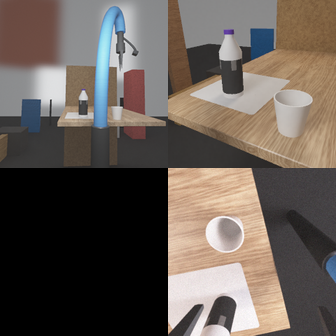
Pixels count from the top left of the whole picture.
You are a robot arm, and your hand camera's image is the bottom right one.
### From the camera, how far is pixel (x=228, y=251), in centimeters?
Around 37.3 cm.

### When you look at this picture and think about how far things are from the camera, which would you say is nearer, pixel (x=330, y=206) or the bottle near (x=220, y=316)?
The bottle near (x=220, y=316).

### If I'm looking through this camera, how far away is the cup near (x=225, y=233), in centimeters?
Around 43.9 cm.

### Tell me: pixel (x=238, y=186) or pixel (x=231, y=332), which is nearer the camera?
Pixel (x=238, y=186).

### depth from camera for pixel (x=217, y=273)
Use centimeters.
Around 49.2 cm.

